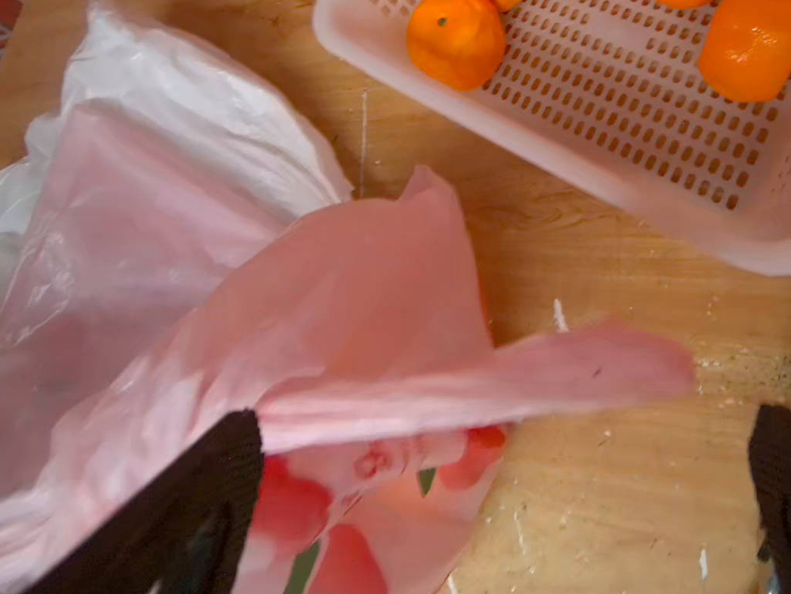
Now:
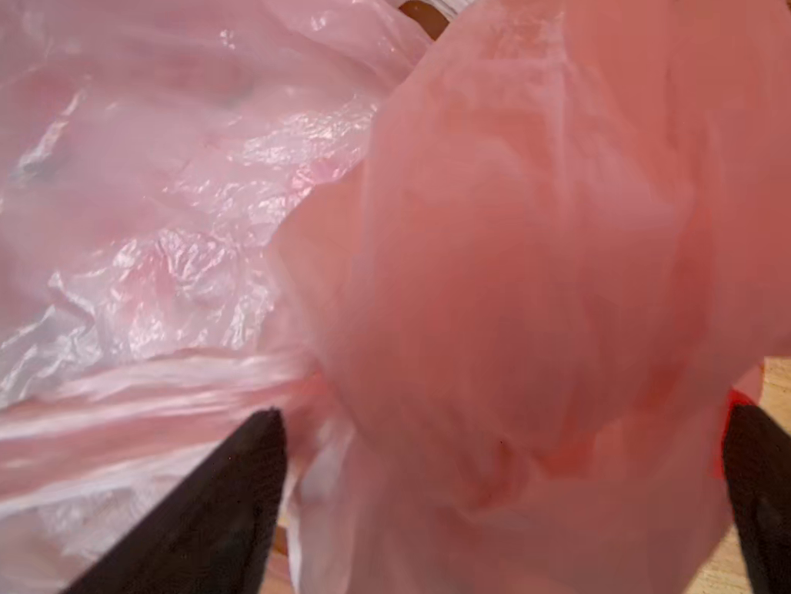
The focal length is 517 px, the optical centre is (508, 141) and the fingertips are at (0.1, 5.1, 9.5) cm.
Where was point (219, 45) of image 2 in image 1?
[169, 280]
